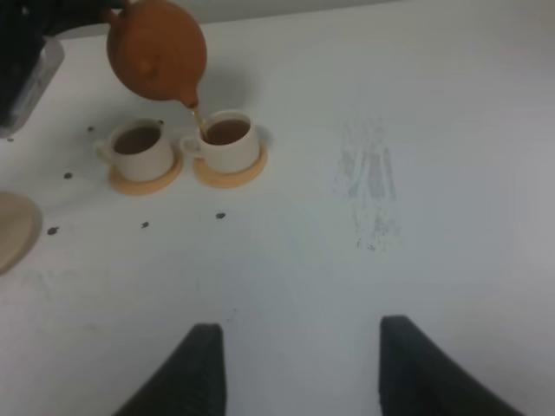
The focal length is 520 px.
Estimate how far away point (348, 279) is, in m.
0.414
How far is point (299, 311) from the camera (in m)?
0.401
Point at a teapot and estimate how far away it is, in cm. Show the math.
Location: (157, 48)
Edge pixels: (107, 54), (206, 54)
Apparent size = 206 − 107 = 99 px
True size ≈ 7.8 cm
Distance from the camera = focal length × true size ÷ apparent size = 520 × 7.8 ÷ 99 = 41.0 cm
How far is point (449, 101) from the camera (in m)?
0.537
